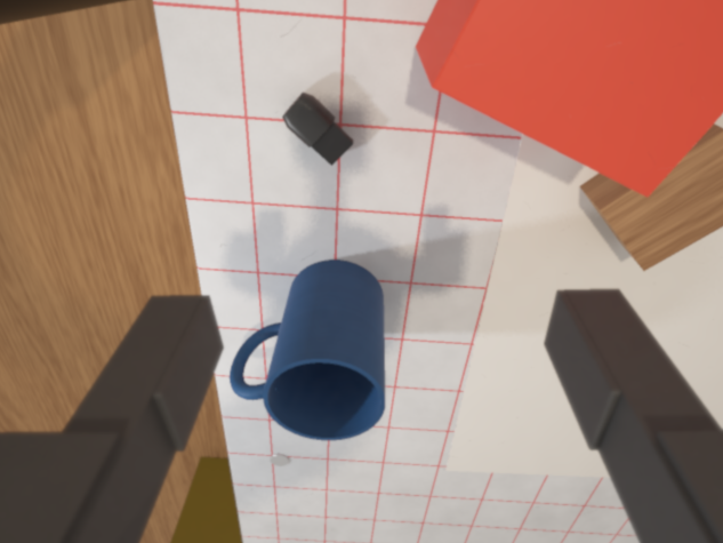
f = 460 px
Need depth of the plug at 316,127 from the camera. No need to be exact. I'd estimate 27 cm.
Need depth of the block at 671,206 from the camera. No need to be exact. I'd estimate 27 cm.
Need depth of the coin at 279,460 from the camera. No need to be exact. I'd estimate 49 cm.
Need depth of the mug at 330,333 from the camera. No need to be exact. I'd estimate 28 cm.
